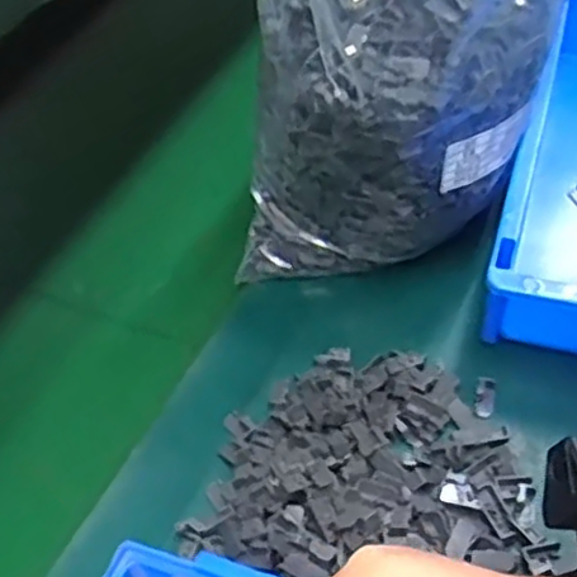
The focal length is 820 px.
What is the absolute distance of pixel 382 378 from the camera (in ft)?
1.546

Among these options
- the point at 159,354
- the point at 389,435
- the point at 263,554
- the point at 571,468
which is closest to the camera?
the point at 571,468

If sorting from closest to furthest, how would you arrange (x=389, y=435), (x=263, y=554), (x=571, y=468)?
(x=571, y=468) → (x=263, y=554) → (x=389, y=435)

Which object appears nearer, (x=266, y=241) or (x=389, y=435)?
(x=389, y=435)

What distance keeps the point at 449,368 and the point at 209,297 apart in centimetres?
16.3

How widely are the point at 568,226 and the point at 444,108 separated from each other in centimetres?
16.6

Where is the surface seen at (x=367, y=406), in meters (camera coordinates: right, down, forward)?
(0.044, 0.066, 0.450)

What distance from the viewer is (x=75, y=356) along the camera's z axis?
1.727ft

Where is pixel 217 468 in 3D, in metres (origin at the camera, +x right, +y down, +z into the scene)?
(-0.039, 0.100, 0.445)

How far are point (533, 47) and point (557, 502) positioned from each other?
0.270 meters

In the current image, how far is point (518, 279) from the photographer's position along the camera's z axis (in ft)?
1.418

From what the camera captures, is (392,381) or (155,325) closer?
(392,381)

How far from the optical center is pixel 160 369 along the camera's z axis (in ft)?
1.687

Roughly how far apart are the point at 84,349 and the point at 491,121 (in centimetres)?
28.3

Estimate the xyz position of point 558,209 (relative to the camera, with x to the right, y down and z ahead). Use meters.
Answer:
(0.181, -0.051, 0.546)

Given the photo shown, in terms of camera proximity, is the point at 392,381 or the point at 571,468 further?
the point at 392,381

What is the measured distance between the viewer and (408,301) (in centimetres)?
53.6

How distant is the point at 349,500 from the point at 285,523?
0.034 metres

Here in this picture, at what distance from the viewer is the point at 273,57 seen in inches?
18.22

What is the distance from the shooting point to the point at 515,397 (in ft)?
1.513

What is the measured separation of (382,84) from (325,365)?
163 millimetres

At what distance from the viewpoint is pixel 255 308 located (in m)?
0.534

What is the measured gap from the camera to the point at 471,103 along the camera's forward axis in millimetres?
438
